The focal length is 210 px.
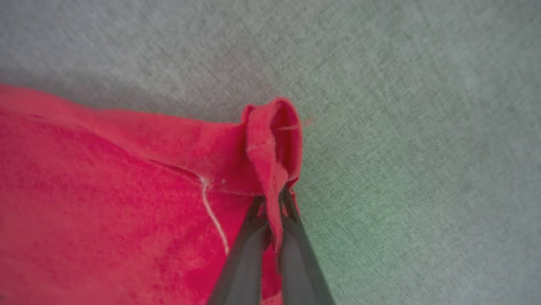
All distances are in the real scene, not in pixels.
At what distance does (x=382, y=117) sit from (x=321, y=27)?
0.140ft

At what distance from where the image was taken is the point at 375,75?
8.1cm

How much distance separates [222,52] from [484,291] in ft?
0.602

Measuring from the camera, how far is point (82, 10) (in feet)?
0.268

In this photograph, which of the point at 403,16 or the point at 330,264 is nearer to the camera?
the point at 403,16

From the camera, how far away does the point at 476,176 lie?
0.297ft

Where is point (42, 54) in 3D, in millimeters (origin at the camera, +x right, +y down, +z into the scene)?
(-103, -51, 89)

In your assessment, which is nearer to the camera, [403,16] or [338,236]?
[403,16]

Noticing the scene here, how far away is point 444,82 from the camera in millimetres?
81

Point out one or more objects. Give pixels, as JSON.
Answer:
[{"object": "garment", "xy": [271, 140]}]

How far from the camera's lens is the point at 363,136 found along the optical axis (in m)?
0.088

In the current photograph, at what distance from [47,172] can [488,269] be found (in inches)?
8.94

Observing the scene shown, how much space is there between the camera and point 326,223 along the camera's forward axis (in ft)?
0.334

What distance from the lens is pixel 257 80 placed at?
0.085 metres

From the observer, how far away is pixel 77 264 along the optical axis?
0.359 feet

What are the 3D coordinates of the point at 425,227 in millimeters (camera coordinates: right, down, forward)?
(76, 29, 99)

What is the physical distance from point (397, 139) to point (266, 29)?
0.070 metres
